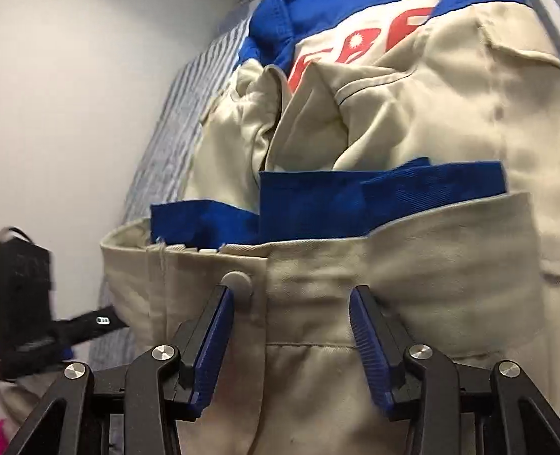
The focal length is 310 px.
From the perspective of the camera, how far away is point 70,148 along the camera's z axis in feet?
1.504

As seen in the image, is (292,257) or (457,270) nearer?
(457,270)

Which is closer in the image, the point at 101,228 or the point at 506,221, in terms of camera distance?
the point at 506,221

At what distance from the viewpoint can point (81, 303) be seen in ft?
1.549

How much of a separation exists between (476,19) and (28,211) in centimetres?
64.7

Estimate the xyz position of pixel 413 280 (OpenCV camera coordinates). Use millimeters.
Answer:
(43, 18, 93)

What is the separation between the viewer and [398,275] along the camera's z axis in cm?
9.7

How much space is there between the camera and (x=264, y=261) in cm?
12.6

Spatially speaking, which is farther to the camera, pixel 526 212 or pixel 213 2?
pixel 213 2

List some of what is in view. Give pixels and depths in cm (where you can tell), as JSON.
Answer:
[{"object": "snap button", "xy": [236, 285]}, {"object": "white wall", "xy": [47, 56], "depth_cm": 40.6}, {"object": "jacket", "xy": [423, 122]}]

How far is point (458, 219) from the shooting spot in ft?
0.274

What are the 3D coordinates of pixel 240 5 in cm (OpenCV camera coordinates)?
(-10.3, -54.6, 61.5)

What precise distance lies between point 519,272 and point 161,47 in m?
0.712

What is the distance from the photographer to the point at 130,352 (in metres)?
0.353

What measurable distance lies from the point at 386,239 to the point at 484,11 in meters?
0.171

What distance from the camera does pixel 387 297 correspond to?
0.101 meters

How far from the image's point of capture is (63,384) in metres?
0.056
